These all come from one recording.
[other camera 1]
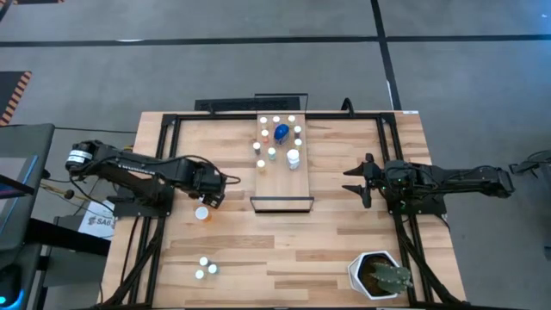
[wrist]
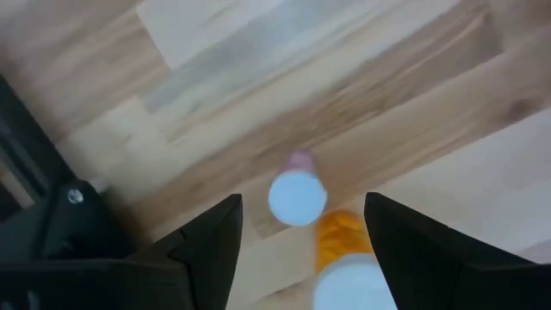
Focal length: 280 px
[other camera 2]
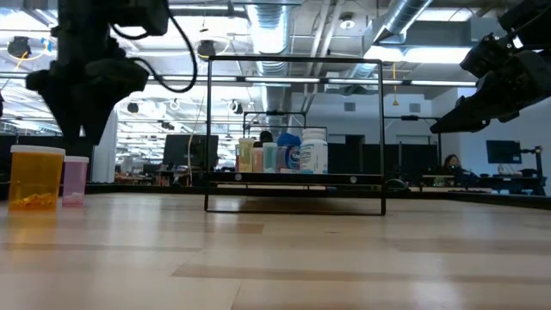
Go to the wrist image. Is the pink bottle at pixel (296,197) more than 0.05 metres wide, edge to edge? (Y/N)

N

